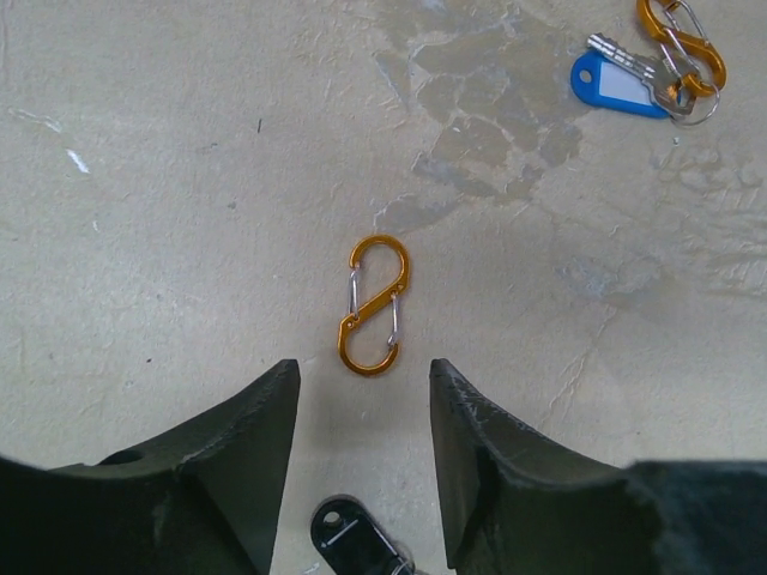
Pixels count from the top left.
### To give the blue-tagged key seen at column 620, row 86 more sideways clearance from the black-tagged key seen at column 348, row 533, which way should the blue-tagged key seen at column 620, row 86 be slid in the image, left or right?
right

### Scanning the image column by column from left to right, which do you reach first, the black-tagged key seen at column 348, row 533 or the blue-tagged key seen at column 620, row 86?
the black-tagged key

